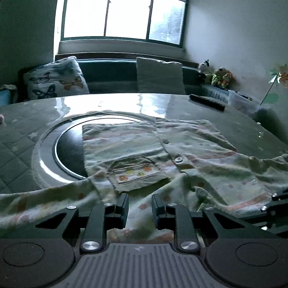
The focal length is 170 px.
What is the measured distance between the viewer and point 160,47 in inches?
99.29

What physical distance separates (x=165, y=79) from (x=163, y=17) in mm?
1530

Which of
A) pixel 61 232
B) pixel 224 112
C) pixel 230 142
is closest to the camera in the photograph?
pixel 61 232

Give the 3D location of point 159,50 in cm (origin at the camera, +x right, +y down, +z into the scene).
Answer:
(26.8, -159.3, 253.8)

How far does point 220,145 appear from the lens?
36.7cm

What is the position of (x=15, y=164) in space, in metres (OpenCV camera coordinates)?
(-0.231, 0.032, 0.235)

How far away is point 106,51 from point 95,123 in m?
2.369

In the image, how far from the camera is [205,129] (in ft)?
1.407

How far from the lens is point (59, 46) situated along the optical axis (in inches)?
77.16

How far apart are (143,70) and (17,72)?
1.524m

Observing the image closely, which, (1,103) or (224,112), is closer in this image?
(224,112)

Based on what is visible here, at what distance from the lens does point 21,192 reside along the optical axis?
0.190 meters

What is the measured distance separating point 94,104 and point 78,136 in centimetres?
19.7

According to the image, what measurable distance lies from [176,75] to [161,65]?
22.4 centimetres

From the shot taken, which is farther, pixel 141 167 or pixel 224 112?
pixel 224 112

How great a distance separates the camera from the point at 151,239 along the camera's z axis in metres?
0.156

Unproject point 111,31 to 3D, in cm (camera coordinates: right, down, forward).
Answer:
(-50.7, -183.1, 223.7)

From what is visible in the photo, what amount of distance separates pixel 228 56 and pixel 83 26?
2169 millimetres

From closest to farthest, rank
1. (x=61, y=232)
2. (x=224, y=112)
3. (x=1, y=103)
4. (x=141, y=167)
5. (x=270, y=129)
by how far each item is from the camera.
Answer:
(x=61, y=232) → (x=141, y=167) → (x=224, y=112) → (x=1, y=103) → (x=270, y=129)

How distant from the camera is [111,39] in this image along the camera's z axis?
7.264ft

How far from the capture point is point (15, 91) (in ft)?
4.054

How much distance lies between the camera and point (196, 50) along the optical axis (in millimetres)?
2380

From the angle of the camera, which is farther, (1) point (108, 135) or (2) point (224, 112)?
(2) point (224, 112)
